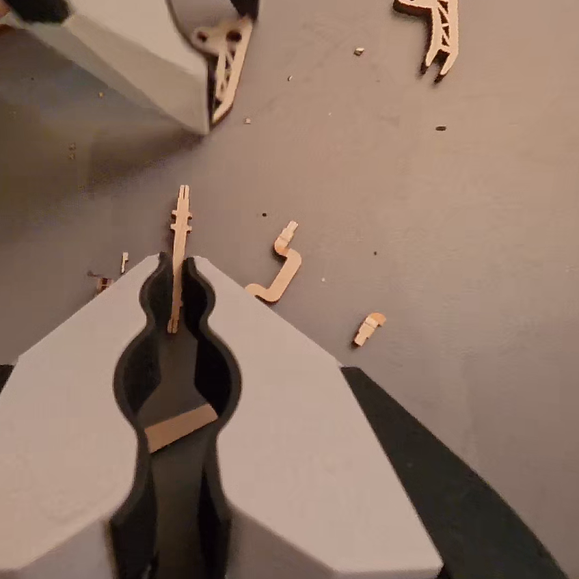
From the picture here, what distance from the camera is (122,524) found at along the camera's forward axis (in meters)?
0.07

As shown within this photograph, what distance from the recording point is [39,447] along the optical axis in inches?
2.84

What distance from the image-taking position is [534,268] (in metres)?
0.17

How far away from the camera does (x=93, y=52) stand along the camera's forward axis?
112 millimetres

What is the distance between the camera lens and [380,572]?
2.58 inches

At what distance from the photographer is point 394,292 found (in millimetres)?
161

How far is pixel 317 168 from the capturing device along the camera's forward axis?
16.7 cm

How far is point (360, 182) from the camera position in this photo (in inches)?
6.62

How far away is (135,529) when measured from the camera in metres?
0.07
